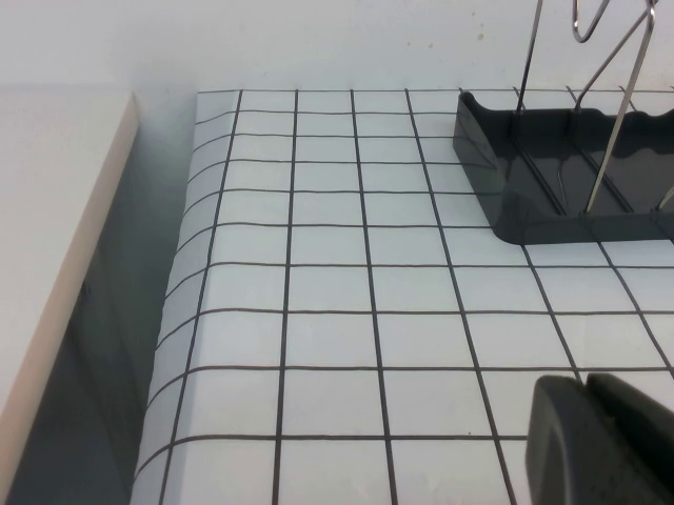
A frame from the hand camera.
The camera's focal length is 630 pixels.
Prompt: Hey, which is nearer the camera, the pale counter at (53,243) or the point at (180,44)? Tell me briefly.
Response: I'd say the pale counter at (53,243).

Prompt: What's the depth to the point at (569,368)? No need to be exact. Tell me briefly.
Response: Roughly 36cm.

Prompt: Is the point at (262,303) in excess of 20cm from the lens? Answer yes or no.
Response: yes

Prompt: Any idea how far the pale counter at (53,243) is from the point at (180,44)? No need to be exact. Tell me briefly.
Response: Somewhere around 25cm.

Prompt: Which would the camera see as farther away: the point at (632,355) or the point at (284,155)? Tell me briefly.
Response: Farther: the point at (284,155)

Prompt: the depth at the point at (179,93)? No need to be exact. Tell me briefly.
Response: Looks like 62cm.

